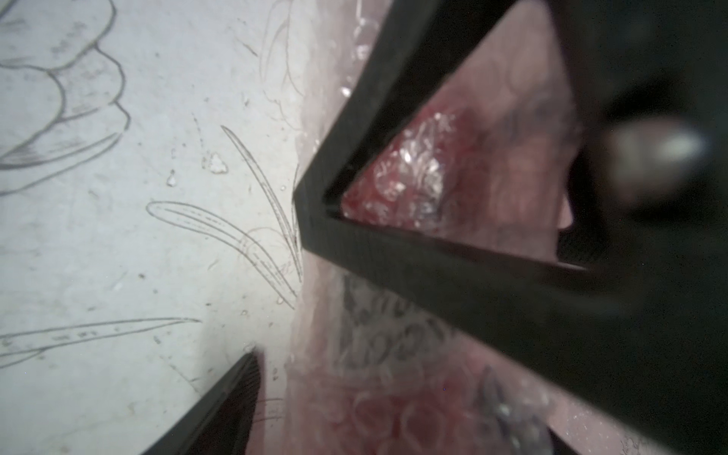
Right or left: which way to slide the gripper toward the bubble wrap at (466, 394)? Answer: right
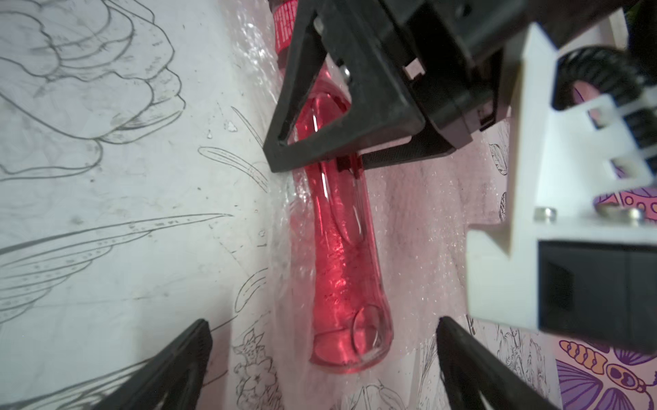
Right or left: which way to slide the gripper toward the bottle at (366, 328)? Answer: right
